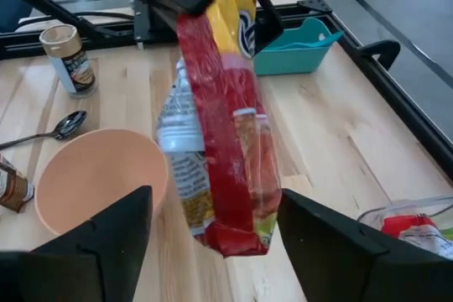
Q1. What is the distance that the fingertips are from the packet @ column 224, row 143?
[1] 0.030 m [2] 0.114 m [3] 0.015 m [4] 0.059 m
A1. [1]

